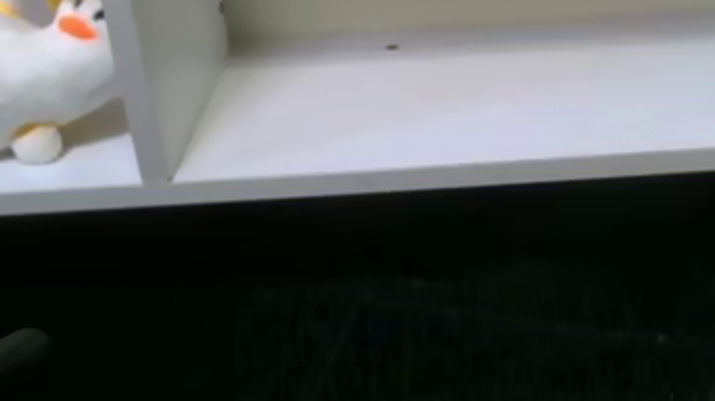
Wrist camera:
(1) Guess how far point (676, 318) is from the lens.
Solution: Approximately 346 millimeters.
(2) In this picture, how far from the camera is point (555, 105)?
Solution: Approximately 363 millimeters.
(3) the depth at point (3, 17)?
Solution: Approximately 332 millimeters.
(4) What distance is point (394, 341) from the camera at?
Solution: Approximately 350 millimeters.
